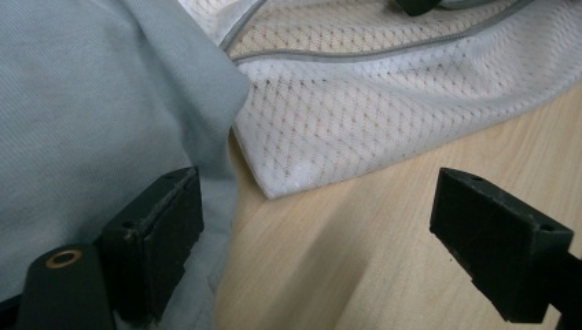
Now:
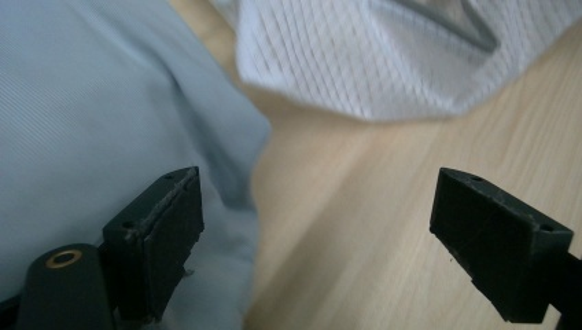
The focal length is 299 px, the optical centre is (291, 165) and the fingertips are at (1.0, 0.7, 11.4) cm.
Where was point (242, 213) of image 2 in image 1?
[218, 183]
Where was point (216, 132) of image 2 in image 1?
[188, 89]
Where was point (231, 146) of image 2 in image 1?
[205, 105]
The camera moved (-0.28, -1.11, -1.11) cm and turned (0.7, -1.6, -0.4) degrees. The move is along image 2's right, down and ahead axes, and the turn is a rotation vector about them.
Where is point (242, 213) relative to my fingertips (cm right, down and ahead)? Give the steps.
In image 1: (218, 183)
Lens distortion: small
Without the rotation = (218, 183) rotated by (-0.7, 1.6, 0.4) degrees = (227, 186)
Parallax in y = 186 − 213 = -27 px
Pixels from centre = 186 − 165 = 21 px
Depth = (focal length × move down − pixels from centre × move ahead) / parallax = (299 × (-1.11) − 21 × (-1.11)) / (-27) = (-331.89 − (-23.31)) / (-27) = -308.58 / (-27) = 11.4 cm
Right of the camera = (x − centre x) × depth / focal length = (242 − 291) × 11.4 / 299 = -1.9 cm
Down from the camera = (y − centre y) × depth / focal length = (213 − 165) × 11.4 / 299 = 1.8 cm
Offset = (right, down, depth) − fingertips = (-1.9, 1.8, 11.4) − (1.0, 0.7, 11.4) = (-2.9, 1.1, 0.0) cm
Would closing now pinch that exact spot? maybe
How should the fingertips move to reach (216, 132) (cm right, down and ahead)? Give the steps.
In image 1: (188, 89)
Lens distortion: small
Without the rotation = (188, 89) rotated by (-0.7, 1.6, 0.4) degrees = (198, 93)
Parallax in y = 93 − 132 = -39 px
Pixels from centre = 93 − 165 = -72 px
Depth = (focal length × move down − pixels from centre × move ahead) / parallax = (299 × (-1.11) − (-72) × (-1.11)) / (-39) = (-331.89 − 79.92) / (-39) = -411.81 / (-39) = 10.6 cm
Right of the camera = (x − centre x) × depth / focal length = (216 − 291) × 10.6 / 299 = -2.7 cm
Down from the camera = (y − centre y) × depth / focal length = (132 − 165) × 10.6 / 299 = -1.2 cm
Offset = (right, down, depth) − fingertips = (-2.7, -1.2, 10.6) − (1.0, 0.7, 11.4) = (-3.7, -1.9, -0.8) cm
Would closing now pinch that exact spot? no
